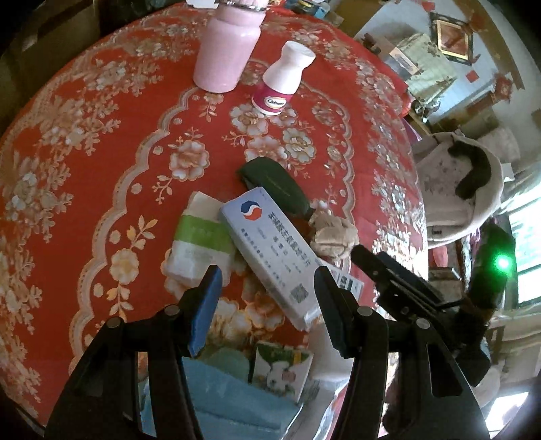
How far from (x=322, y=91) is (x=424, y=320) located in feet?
1.391

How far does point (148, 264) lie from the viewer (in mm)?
157

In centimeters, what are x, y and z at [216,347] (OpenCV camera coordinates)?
(-4.5, 11.3, 15.7)

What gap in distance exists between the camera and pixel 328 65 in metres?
0.428

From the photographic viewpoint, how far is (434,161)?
28.72 inches

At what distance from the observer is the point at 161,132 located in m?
0.195

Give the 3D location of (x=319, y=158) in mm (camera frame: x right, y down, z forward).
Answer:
(73, -87, 277)

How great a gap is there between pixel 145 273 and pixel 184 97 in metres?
0.216

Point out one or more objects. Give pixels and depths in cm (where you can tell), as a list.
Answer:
- green-and-white packet [200,250]: 15.8 cm
- white supplement bottle [281,85]: 21.6 cm
- coat-draped chair [456,190]
- blue-red logo [251,210]: 16.8 cm
- crumpled beige tissue [333,234]: 19.6 cm
- dark green wrapper [274,184]: 20.4 cm

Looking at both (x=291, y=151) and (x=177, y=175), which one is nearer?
(x=177, y=175)

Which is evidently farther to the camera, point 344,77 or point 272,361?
point 344,77

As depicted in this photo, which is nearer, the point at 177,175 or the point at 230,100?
the point at 177,175

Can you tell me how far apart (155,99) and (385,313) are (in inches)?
16.85

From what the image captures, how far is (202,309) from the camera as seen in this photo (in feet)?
0.266

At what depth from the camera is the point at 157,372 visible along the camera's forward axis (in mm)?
44

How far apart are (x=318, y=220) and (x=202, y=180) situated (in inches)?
4.95

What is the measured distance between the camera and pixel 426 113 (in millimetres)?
1945

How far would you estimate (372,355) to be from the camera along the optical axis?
0.052 m
